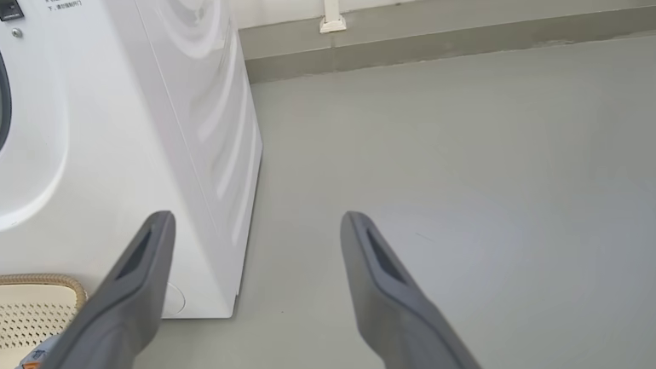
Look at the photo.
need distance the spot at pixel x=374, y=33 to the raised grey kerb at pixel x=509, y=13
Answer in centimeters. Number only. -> 32.8
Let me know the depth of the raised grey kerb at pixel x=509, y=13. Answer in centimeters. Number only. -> 111.4
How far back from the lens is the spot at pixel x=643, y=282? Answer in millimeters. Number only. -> 585
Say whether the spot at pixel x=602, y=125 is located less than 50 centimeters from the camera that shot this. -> No.
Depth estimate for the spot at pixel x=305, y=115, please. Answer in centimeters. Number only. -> 98.7
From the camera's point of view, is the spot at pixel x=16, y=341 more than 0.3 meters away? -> Yes.
